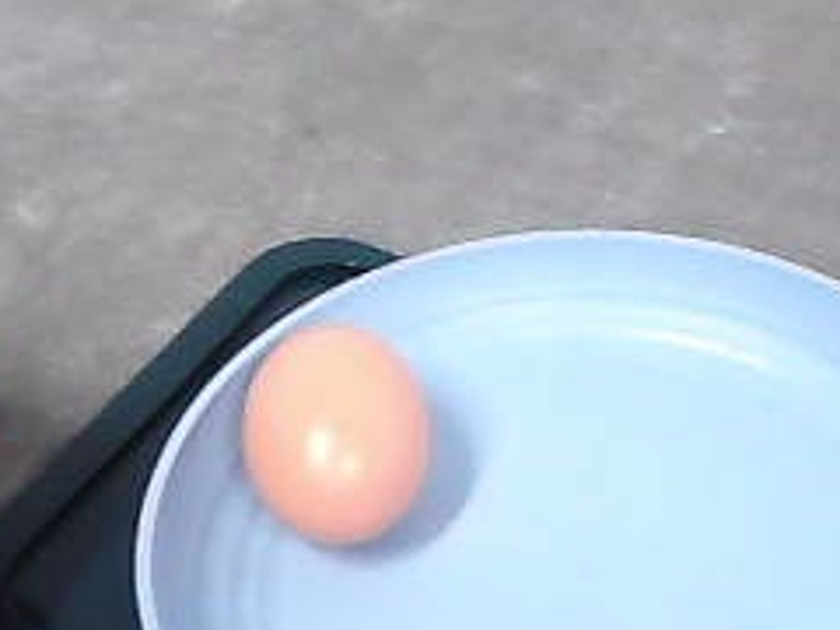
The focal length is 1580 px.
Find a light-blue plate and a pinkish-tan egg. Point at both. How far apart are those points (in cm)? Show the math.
Light-blue plate: pixel (726, 561), depth: about 36.3 cm
Pinkish-tan egg: pixel (337, 432), depth: about 34.6 cm
Offset across the image: about 9.3 cm
Depth offset = 36.3 - 34.6 = 1.7 cm
Total distance = sqrt(offset across the image^2 + depth offset^2) = sqrt(9.3^2 + 1.7^2) = 9.5 cm
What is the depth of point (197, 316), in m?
0.423
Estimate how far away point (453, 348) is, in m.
0.404
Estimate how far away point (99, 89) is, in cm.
51.4
